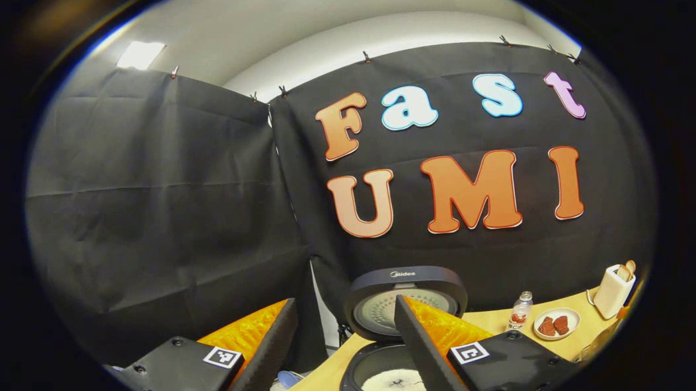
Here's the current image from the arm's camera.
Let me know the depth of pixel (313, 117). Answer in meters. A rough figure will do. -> Somewhere near 1.08 meters.
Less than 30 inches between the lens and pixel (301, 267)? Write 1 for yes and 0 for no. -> 0
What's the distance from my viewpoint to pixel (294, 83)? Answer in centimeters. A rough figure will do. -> That's 119 centimeters.
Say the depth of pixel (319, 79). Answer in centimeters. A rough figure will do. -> Roughly 106 centimeters from the viewpoint.
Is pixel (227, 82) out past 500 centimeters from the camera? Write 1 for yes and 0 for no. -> 0
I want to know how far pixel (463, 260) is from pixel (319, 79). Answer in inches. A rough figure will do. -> Close to 50 inches.
